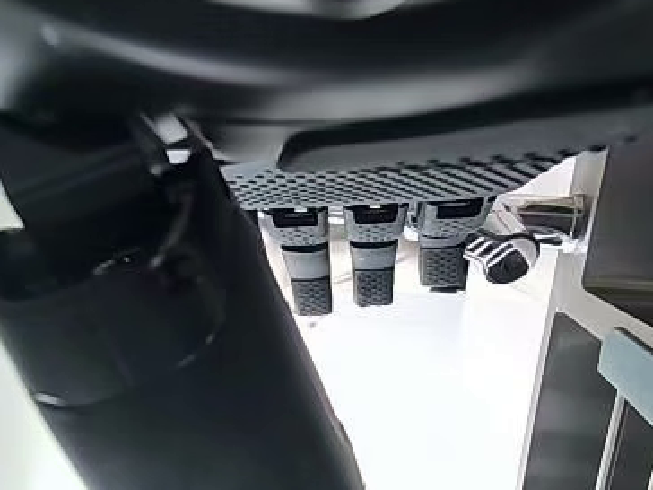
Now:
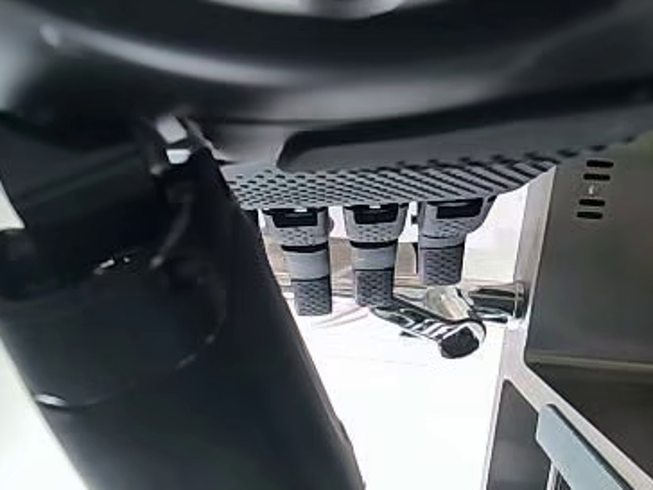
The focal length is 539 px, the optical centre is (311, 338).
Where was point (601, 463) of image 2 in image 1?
out of view
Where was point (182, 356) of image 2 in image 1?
on the gripper
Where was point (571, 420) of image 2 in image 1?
[647, 341]
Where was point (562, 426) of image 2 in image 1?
[635, 349]
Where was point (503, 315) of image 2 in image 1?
[556, 235]
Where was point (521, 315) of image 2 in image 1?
[579, 234]
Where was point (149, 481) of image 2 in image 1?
on the gripper
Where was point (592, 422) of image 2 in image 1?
out of view
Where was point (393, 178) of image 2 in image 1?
on the gripper
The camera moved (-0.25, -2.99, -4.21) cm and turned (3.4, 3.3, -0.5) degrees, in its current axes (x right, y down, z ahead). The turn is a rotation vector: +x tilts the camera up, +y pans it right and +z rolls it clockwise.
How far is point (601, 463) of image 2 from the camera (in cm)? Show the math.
In image 1: out of view, so can't triangulate
Depth by eye ≈ 27.0 cm
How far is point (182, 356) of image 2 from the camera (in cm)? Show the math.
In image 1: it moves with the camera, so can't triangulate
Depth by eye ≈ 5.3 cm
